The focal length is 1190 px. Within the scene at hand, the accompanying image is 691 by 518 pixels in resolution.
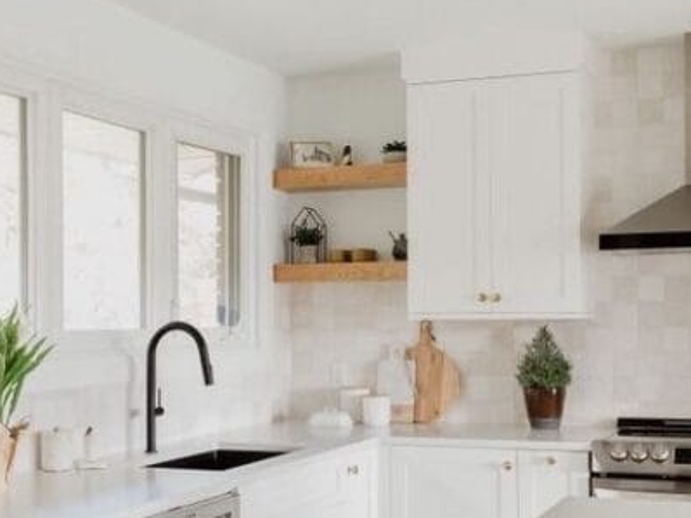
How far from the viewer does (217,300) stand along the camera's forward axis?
496 cm

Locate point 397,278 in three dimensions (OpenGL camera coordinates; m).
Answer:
(0.22, -0.08, -5.02)

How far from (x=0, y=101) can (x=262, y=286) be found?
5.67 ft

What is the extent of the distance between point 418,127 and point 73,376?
1801 millimetres

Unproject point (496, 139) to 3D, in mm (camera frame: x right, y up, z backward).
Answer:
(595, 469, -4763)

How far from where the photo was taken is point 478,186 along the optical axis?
478 centimetres

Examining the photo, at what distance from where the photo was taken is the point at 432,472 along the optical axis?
4.55 m

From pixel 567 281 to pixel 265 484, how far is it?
5.26ft

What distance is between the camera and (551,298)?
15.4ft

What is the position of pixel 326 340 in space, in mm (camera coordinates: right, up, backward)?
(-87, -368, -5335)

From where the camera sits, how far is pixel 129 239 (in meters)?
4.34

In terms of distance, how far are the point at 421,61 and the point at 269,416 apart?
1650 millimetres

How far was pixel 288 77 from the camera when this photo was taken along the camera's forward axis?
5398mm

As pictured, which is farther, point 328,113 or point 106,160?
point 328,113

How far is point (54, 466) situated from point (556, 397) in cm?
210

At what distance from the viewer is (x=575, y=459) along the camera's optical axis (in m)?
4.36

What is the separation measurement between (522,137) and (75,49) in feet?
5.85

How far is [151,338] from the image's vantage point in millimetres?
4236

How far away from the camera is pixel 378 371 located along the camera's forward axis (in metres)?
5.20

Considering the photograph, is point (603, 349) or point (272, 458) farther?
point (603, 349)

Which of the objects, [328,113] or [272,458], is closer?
[272,458]
